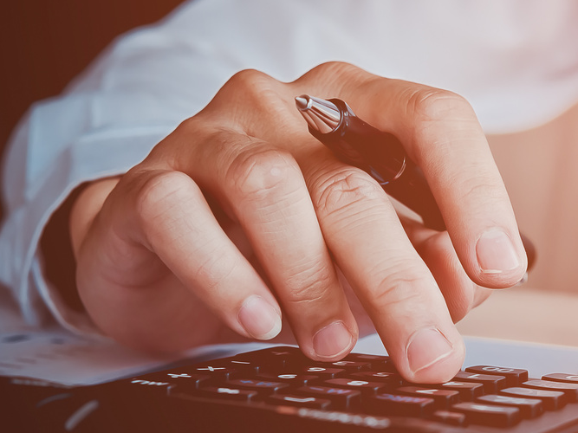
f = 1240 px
Prompt: How far is the pen from me, looking through this camera?
Response: About 39.8 cm.

Prompt: Let me know the depth of the black calculator.
Response: Looks like 27.6 cm.

Prompt: Need depth of the point at <252, 317> from the camera.
Response: Around 38.4 cm.

Prompt: Under 25 cm from the camera, the point at <435, 132>? Answer yes or no.
Response: No.

